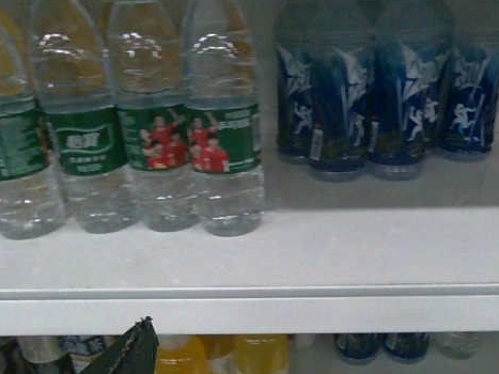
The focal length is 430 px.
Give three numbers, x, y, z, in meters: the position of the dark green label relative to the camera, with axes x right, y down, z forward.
(-0.172, -0.090, 0.365)
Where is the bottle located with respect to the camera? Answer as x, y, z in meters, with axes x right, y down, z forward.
(-0.054, -0.137, 0.333)
